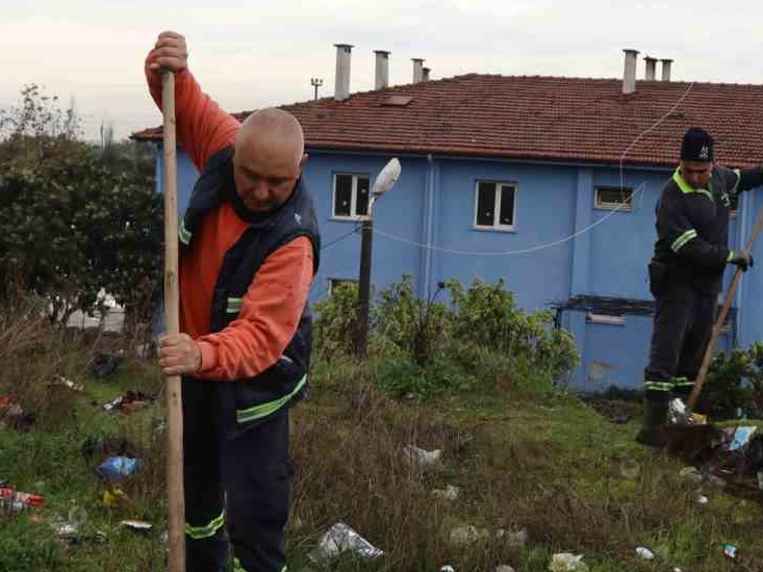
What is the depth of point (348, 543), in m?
5.00
